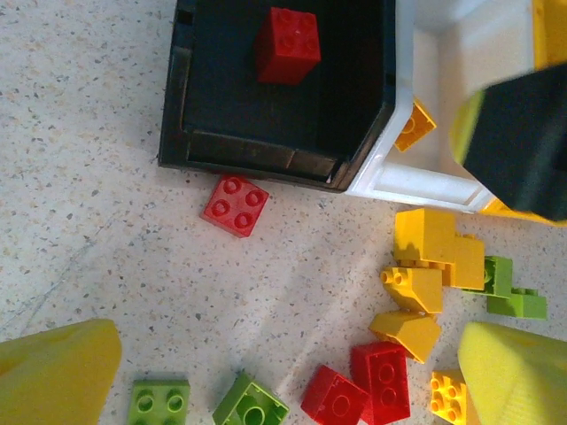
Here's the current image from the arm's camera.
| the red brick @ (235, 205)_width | 3.2 centimetres |
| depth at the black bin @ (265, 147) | 19.8 centimetres |
